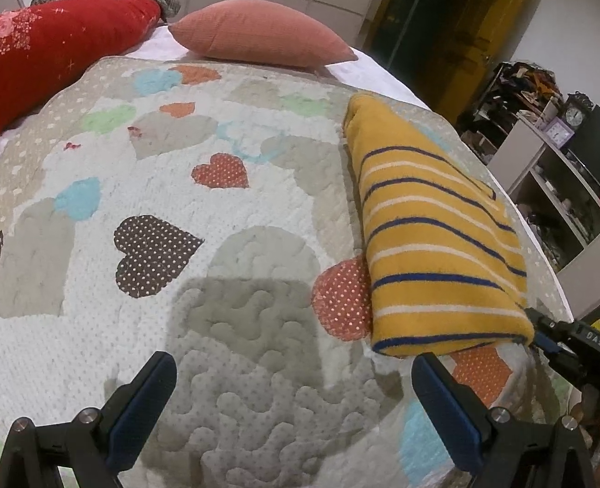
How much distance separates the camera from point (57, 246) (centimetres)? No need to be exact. 17 centimetres
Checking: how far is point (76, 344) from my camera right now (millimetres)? 125 millimetres
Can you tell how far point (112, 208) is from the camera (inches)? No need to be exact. 8 inches
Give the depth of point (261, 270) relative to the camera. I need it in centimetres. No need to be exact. 20 centimetres
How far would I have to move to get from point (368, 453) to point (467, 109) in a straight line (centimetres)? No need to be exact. 276 centimetres
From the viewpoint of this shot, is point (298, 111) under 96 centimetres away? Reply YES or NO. YES
